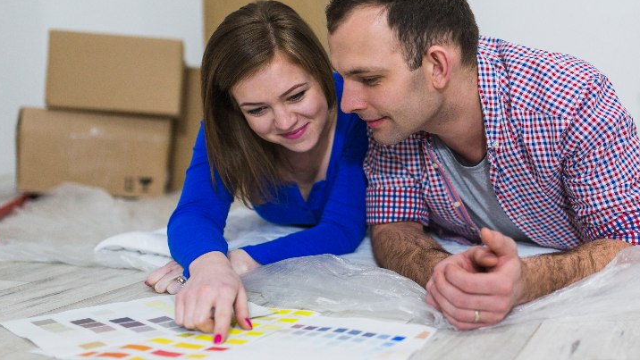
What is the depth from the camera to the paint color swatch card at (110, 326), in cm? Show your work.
Opposite edges: (4, 328), (174, 299)
Real span across the line of sight: about 23.8 cm
Apparent span = sqrt((174 - 4)^2 + (328 - 299)^2) = 172 px
Focal length: about 700 px
Depth = focal length * real span / apparent span = 700 * 23.8 / 172 = 96.9 cm
